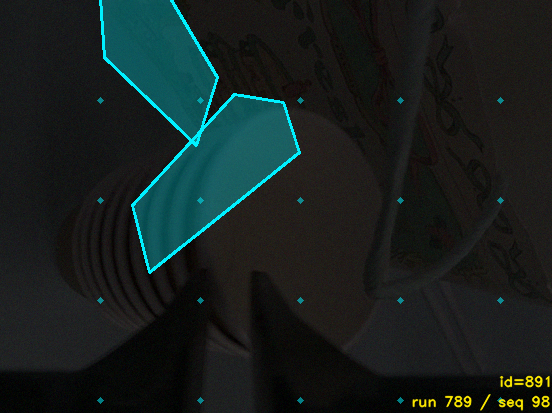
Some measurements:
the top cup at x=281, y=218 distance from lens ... 22.5 cm
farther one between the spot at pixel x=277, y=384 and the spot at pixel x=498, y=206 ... The spot at pixel x=498, y=206
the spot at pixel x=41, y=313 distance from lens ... 30.2 cm
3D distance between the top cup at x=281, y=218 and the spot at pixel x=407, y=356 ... 33.2 cm
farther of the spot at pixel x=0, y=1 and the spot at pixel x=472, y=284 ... The spot at pixel x=0, y=1
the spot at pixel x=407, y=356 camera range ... 50.1 cm
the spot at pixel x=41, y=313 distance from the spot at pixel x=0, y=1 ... 19.3 cm
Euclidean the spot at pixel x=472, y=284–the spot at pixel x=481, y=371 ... 40.9 cm
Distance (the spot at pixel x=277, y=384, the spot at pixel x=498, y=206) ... 9.4 cm
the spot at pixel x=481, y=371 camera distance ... 57.1 cm
